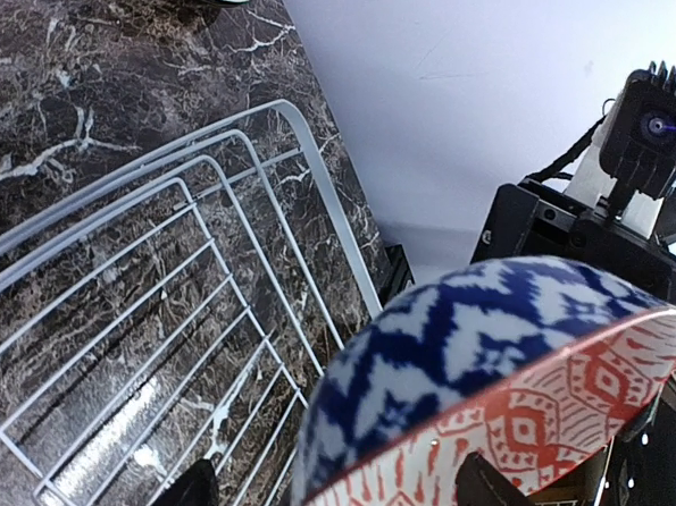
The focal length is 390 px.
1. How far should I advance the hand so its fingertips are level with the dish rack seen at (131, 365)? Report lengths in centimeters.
11.3 cm
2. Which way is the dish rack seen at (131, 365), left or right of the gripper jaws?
left
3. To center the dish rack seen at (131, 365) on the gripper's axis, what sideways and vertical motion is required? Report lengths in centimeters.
left 12.8 cm; down 5.6 cm
